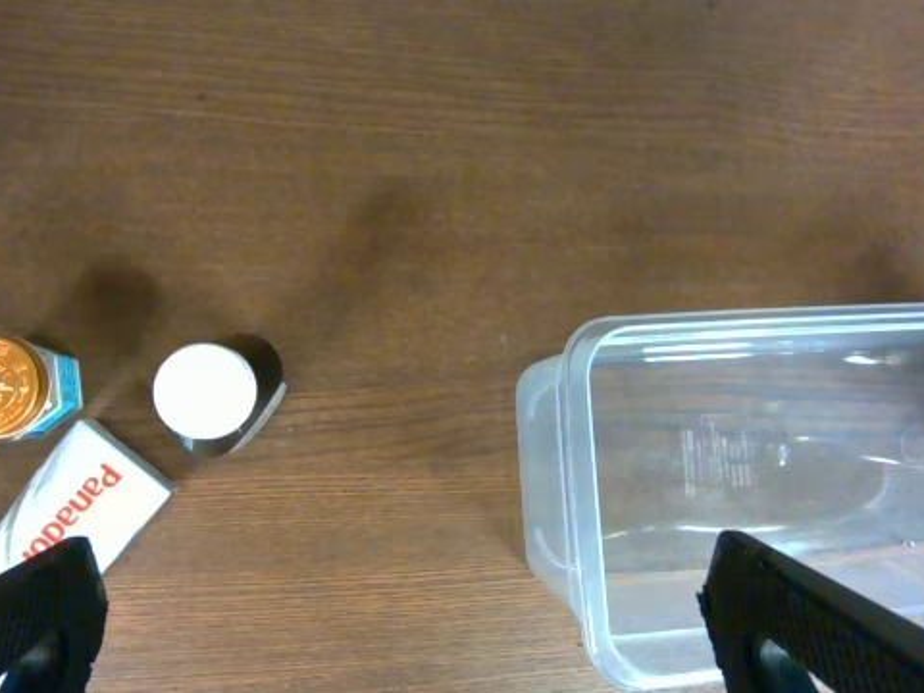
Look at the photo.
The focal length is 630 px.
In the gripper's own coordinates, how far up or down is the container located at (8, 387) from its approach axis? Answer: down: 0.047 meters
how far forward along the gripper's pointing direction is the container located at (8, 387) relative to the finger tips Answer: 0.136 meters
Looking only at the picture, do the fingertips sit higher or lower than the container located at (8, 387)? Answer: lower
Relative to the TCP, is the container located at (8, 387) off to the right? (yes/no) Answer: no
